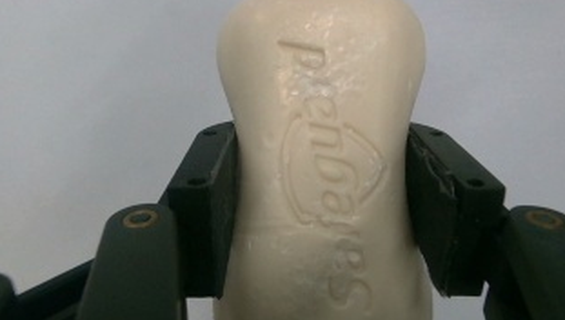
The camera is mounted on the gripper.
Calculate the distance from the surface at (553, 39) to the surface at (542, 242).
[a] 167 mm
[b] 338 mm
a
Calculate the distance from the surface at (320, 71) to the surface at (258, 48).
16 mm
Calculate the distance from the surface at (284, 306) to the surface at (77, 220).
[a] 882 mm
[b] 136 mm
[c] 253 mm
[d] 473 mm
b
The surface at (553, 39) or the surface at (398, 235), farther from camera?
[a] the surface at (553, 39)
[b] the surface at (398, 235)
a
Which has the larger depth value, the surface at (77, 220) or the surface at (258, 48)?
[a] the surface at (258, 48)
[b] the surface at (77, 220)
b
Pick the nearer of the surface at (284, 306) and the surface at (542, 242).
[a] the surface at (542, 242)
[b] the surface at (284, 306)
a
